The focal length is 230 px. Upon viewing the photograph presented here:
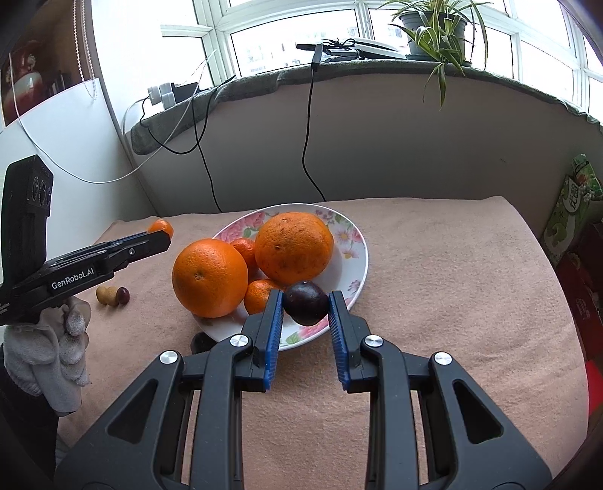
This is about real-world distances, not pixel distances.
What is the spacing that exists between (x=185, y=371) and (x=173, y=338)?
17.7 centimetres

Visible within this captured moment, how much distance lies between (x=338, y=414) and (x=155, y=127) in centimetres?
60.1

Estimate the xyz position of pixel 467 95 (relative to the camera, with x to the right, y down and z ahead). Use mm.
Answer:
(299, -257, 280)

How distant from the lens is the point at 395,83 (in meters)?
0.306

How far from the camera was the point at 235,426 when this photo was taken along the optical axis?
4.2 cm

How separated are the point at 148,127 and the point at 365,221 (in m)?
0.522

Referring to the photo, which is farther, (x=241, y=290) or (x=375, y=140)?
(x=375, y=140)

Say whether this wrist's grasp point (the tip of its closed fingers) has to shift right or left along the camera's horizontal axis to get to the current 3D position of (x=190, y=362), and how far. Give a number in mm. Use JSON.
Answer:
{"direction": "left", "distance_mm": 42}

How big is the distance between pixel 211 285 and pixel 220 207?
41.5 centimetres

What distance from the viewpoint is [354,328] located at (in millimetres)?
87

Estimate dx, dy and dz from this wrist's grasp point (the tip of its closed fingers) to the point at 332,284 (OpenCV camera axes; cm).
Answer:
(2.5, 0.4, 7.2)

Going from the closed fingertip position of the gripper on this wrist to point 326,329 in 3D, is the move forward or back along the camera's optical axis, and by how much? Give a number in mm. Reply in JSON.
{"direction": "forward", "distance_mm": 25}

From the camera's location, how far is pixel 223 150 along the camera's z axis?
1.414ft

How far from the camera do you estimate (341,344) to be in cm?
7.7

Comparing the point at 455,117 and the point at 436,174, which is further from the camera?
the point at 436,174

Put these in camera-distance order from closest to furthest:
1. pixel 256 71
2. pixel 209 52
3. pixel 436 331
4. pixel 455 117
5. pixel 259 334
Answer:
1. pixel 259 334
2. pixel 436 331
3. pixel 455 117
4. pixel 209 52
5. pixel 256 71

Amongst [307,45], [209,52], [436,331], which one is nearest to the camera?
[436,331]

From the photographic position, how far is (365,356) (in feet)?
0.239

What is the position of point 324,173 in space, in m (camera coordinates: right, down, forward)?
(0.042, -0.125, 0.435)

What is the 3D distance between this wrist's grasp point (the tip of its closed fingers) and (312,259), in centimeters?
6.3

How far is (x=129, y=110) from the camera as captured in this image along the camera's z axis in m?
0.438

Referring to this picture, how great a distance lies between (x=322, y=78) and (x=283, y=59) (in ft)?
2.893

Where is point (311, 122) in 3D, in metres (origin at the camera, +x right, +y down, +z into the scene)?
(0.015, -0.204, 0.374)

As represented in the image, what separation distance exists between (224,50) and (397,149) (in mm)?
1079

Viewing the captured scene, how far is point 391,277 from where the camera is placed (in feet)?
0.693

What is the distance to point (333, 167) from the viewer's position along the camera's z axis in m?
0.424
